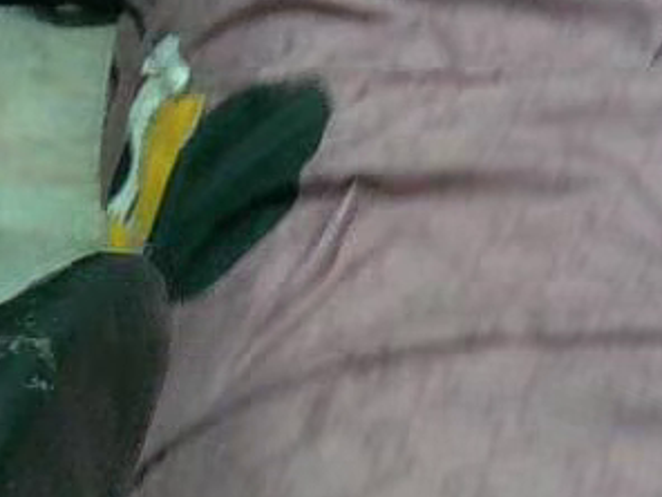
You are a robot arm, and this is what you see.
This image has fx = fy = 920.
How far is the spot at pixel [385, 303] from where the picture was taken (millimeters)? approximately 288 mm
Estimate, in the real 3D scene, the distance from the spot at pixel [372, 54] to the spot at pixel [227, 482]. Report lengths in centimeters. approximately 18.8 cm
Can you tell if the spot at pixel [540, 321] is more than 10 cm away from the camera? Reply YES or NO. YES
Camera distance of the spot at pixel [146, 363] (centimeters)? approximately 9.8 cm
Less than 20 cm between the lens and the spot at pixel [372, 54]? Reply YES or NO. NO
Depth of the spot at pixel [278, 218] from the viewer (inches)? approximately 12.7 in
